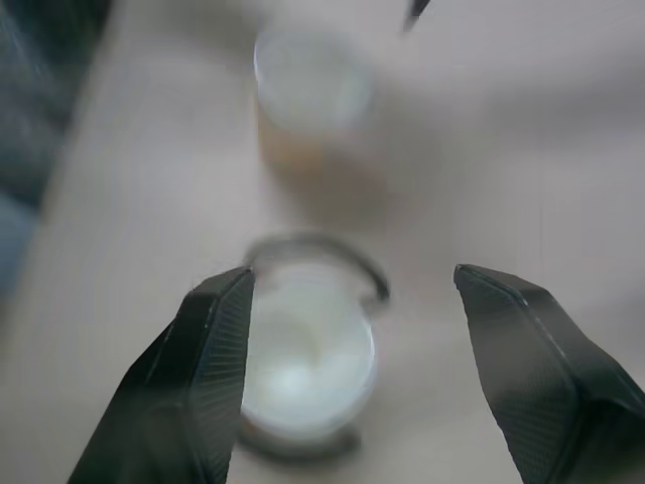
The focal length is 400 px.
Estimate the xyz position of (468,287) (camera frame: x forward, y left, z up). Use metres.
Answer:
(0.096, -0.036, -0.011)

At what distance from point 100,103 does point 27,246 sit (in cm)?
11.5

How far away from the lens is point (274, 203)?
1.002 ft

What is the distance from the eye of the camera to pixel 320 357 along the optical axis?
270 mm

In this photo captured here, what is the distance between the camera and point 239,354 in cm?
8.5

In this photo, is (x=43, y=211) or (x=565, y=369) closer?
(x=565, y=369)

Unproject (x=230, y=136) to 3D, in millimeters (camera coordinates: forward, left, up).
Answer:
(311, 68, 84)

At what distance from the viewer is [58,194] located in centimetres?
26.9

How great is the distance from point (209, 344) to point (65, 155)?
276mm

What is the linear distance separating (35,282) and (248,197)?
0.15 metres

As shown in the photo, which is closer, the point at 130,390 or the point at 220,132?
the point at 130,390

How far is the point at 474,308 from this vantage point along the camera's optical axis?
0.09m

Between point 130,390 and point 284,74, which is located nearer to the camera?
point 130,390

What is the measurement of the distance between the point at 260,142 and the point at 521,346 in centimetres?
27.5

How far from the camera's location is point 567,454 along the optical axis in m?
0.06

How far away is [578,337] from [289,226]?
24.7 centimetres

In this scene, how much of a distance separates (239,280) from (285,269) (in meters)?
0.20

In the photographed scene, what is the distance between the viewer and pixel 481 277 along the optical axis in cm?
9.0

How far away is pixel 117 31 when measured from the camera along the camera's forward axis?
0.31 metres

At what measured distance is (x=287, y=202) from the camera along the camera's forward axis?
308mm

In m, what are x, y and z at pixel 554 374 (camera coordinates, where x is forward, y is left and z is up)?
(0.064, -0.038, -0.021)
